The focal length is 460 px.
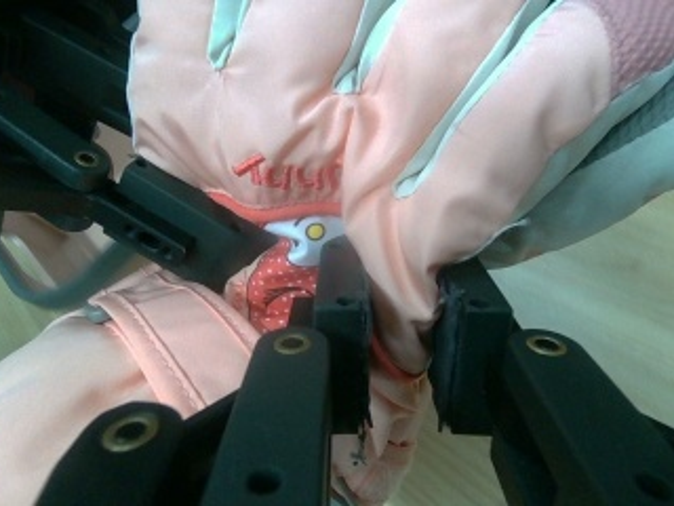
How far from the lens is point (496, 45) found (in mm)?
71

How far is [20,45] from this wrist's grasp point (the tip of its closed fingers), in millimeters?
117

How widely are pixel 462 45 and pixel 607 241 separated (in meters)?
0.22

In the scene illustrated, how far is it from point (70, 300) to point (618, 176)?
25.6 centimetres

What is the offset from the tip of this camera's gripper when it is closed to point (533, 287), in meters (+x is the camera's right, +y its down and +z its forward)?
(0.098, 0.011, 0.138)

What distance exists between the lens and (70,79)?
133mm

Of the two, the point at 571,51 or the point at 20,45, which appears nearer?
the point at 571,51

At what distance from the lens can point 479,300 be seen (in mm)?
77

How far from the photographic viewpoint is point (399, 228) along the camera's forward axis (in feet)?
0.28

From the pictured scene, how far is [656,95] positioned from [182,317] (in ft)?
0.31

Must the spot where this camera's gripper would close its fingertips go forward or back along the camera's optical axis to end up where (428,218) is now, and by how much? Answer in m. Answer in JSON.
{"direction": "back", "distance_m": 0.031}

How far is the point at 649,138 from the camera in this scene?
0.07 metres

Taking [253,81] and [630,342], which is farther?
[630,342]

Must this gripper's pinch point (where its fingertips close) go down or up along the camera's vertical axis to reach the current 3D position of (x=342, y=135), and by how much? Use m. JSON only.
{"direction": "up", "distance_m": 0.030}

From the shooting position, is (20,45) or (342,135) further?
(20,45)

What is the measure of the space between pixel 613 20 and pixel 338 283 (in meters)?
0.06

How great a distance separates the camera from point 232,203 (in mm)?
101

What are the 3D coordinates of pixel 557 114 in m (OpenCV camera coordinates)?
(0.033, -0.021, 0.068)

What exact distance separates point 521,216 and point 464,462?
0.582ft

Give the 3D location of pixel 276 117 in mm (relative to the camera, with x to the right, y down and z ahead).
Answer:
(-11, -25, 86)

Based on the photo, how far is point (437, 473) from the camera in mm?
221

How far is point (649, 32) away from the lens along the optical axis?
64 millimetres

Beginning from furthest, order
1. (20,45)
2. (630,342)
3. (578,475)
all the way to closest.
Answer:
(630,342)
(20,45)
(578,475)

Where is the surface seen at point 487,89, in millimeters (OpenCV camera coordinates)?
(24, -26, 71)

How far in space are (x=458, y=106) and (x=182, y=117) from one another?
55mm

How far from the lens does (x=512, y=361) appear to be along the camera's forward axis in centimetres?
6.8

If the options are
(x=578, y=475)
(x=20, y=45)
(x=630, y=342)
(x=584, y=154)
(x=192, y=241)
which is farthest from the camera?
(x=630, y=342)
